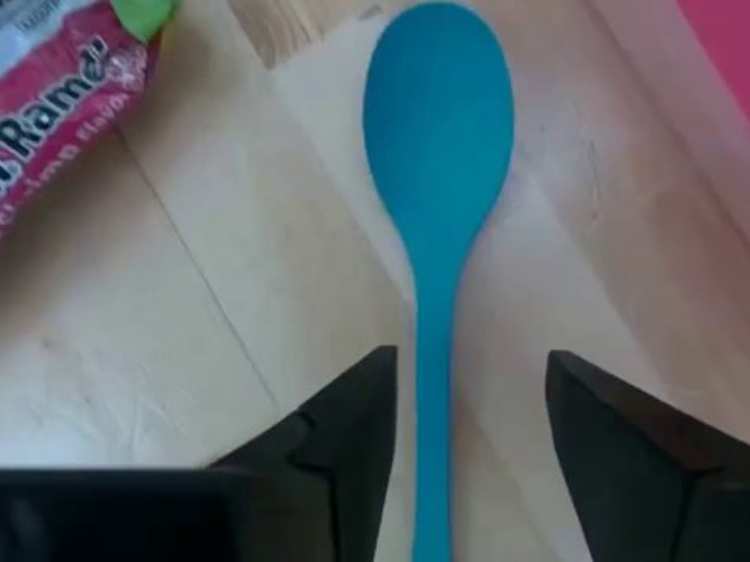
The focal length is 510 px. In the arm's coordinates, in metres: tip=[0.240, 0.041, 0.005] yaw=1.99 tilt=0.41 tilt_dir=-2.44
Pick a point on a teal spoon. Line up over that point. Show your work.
Teal spoon: at (438, 96)
Spot straight below the gripper: (479, 359)
Offset right in the image ~ -0.010 m
Offset up in the image ~ 0.066 m
Image right, in the arm's axes = (cos(yaw), sin(yaw)) = (cos(1.99), sin(1.99)) = (-0.407, 0.913)
Image up, in the arm's axes = (-sin(yaw), cos(yaw)) = (-0.913, -0.407)
Move = offset right * image right + offset up * image up = -0.010 * (-0.407, 0.913) + 0.066 * (-0.913, -0.407) = (-0.056, -0.036) m
Target = tip + move = (0.240, 0.041) + (-0.056, -0.036) = (0.184, 0.005) m
Distance to move = sqrt((-0.056)**2 + (-0.036)**2) = 0.067 m
Lined up before moving (within 0.02 m)? 0.067 >= 0.02, so no
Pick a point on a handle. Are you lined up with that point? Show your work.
Handle: at (435, 289)
Spot straight below the gripper: (479, 359)
Offset right in the image ~ -0.012 m
Offset up in the image ~ 0.018 m
Image right, in the arm's axes = (cos(yaw), sin(yaw)) = (cos(1.99), sin(1.99)) = (-0.407, 0.913)
Image up, in the arm's axes = (-sin(yaw), cos(yaw)) = (-0.913, -0.407)
Move = offset right * image right + offset up * image up = -0.012 * (-0.407, 0.913) + 0.018 * (-0.913, -0.407) = (-0.012, -0.018) m
Target = tip + move = (0.240, 0.041) + (-0.012, -0.018) = (0.228, 0.023) m
Distance to move = sqrt((-0.012)**2 + (-0.018)**2) = 0.022 m
Lined up (within 0.02 m)? 0.022 >= 0.02, so no
